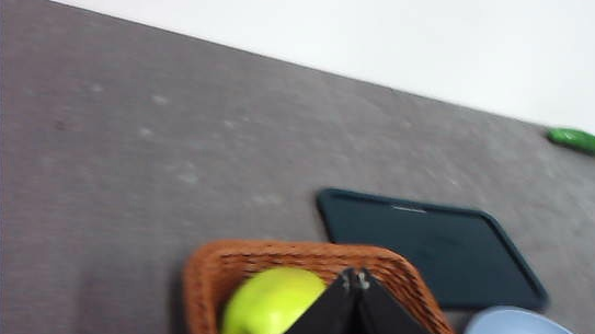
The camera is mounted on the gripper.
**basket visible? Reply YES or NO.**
YES

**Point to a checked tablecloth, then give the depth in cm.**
No checked tablecloth in this image

